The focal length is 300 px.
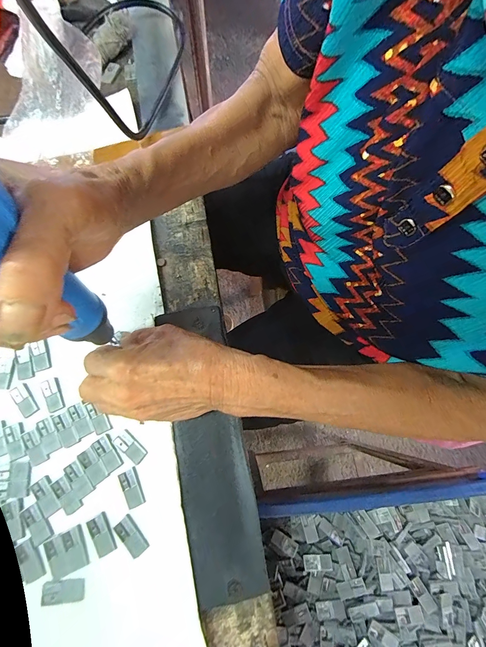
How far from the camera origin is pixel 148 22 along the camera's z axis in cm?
37.6

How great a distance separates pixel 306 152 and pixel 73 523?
340 millimetres

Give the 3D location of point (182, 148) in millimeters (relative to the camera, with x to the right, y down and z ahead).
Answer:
(-40, -115, 196)

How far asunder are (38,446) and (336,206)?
0.308 meters

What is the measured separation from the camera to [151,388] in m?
0.192

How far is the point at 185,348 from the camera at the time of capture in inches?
7.97

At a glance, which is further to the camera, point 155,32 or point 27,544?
point 155,32

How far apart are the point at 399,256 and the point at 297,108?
0.153 m

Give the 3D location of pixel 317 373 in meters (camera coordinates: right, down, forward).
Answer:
(0.053, 0.036, 0.213)

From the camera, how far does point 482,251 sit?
171mm

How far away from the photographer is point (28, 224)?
0.343 ft

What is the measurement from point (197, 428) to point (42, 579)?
0.151 meters

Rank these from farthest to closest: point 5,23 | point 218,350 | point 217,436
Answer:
point 5,23 → point 217,436 → point 218,350

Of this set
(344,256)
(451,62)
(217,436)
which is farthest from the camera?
(344,256)

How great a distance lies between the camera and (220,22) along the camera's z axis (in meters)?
1.400

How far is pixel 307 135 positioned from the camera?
23.8cm

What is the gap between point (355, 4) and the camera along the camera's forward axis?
153mm

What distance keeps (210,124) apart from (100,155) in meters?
0.163

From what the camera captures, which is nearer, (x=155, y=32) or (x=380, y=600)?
(x=380, y=600)

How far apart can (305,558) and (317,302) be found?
268 mm

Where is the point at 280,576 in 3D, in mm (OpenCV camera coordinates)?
(39, 268, 313)

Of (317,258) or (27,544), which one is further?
(317,258)

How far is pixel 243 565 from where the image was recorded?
0.661 ft
